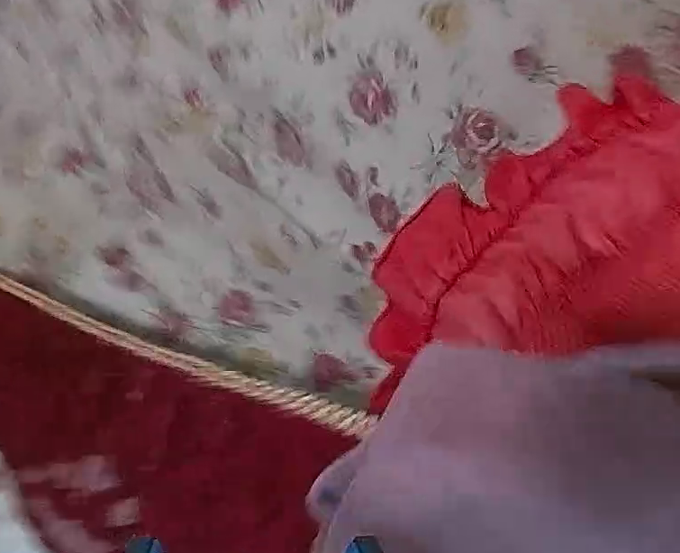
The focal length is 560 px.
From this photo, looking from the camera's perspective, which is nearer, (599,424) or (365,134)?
(599,424)

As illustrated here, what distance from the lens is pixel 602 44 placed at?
0.196 m

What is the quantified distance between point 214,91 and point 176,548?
25.3 centimetres

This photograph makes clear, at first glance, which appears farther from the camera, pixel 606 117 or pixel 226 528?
pixel 226 528

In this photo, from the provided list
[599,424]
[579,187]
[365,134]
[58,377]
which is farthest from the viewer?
[58,377]

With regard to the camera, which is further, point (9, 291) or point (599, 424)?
point (9, 291)

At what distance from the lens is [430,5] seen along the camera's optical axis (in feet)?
0.787

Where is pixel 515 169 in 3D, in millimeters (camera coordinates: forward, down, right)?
(219, -46, 72)

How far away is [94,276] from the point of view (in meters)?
0.368

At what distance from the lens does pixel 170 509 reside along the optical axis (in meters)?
0.253

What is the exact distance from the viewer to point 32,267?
13.99 inches

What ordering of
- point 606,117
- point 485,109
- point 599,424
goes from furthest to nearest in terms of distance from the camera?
point 485,109, point 606,117, point 599,424

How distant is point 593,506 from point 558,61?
0.560 feet

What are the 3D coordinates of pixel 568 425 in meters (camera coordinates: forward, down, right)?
(0.146, 0.038, 0.066)

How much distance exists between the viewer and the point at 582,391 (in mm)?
148

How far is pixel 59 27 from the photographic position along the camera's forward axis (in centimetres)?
37.7

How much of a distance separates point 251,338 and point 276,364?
0.025m

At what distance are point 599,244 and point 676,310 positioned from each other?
0.031 meters

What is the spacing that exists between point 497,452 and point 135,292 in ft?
0.953

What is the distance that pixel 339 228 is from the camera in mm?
286

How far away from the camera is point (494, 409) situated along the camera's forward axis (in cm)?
16.1

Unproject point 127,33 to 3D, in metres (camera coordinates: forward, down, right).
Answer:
(0.338, -0.174, -0.133)

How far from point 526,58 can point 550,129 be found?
32 millimetres
